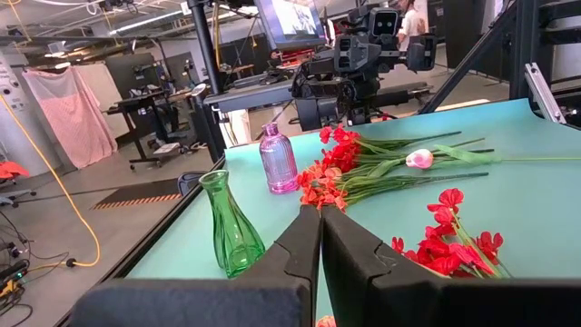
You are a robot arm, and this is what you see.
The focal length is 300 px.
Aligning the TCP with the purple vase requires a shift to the left.
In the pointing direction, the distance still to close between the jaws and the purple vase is 413mm.
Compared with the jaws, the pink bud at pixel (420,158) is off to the right.
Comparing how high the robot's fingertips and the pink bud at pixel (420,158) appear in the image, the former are lower.
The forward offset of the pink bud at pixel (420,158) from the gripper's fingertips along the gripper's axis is 367mm.
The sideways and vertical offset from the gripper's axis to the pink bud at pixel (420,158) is 201mm right and 99mm down.
